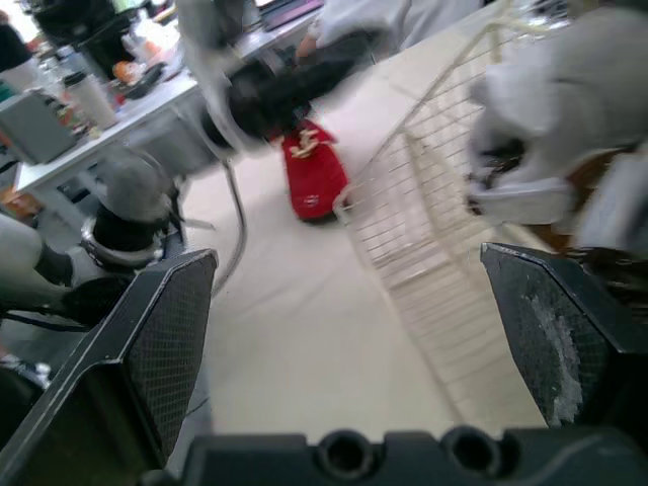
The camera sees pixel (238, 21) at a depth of 26.8 cm.
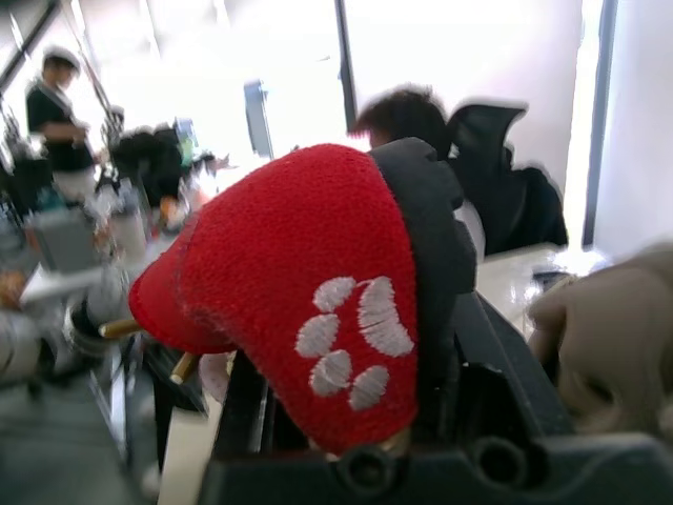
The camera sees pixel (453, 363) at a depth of 6.2 cm.
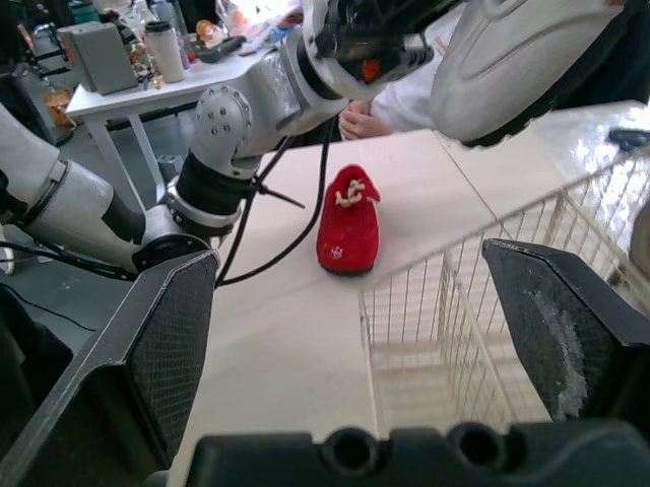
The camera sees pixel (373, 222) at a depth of 46.8 cm.
